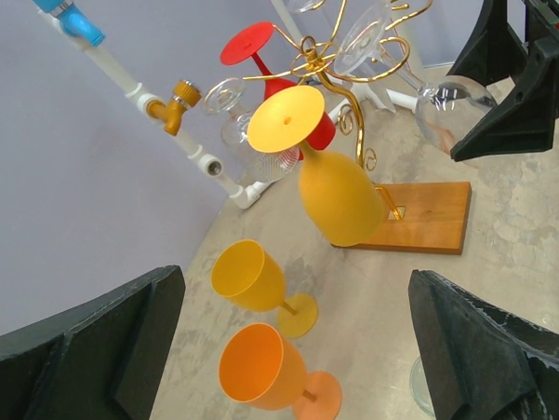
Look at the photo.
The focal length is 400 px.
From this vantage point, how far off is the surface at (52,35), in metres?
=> 0.64 metres
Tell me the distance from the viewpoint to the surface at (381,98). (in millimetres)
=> 820 millimetres
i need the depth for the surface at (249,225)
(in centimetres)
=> 82 centimetres
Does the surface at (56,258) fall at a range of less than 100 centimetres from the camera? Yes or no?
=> yes
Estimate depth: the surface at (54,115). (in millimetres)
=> 654 millimetres
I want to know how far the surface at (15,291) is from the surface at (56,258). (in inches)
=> 3 inches
